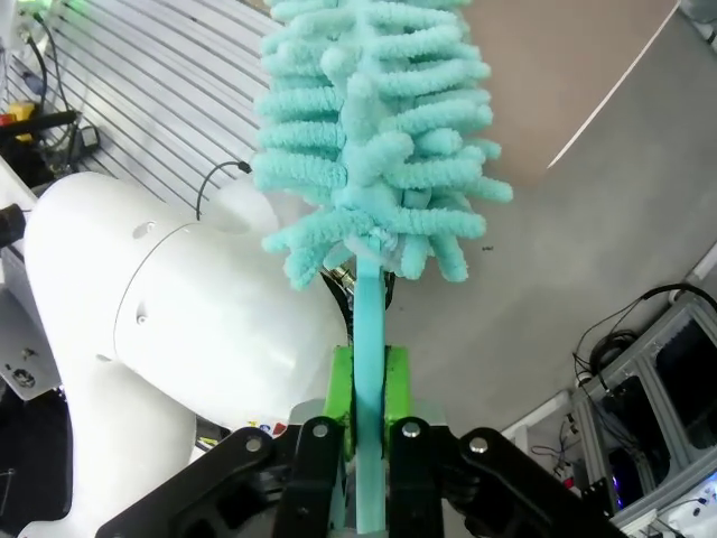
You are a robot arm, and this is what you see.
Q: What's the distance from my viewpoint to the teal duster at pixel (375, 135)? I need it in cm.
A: 9.9 centimeters, roughly.
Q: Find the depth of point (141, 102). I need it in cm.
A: The depth is 58.1 centimeters.
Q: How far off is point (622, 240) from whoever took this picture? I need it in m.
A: About 1.114 meters.
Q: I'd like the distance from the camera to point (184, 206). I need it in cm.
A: Around 64.2 centimeters.
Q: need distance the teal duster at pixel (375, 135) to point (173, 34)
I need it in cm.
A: roughly 62.4 centimeters
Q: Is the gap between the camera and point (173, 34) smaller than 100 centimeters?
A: yes
